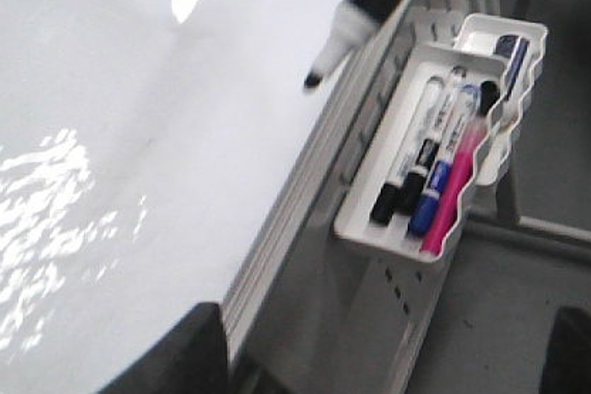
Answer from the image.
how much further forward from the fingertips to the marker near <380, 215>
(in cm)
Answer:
38.3
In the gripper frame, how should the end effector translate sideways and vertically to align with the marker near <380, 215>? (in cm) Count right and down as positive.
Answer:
[0.1, 15.6]
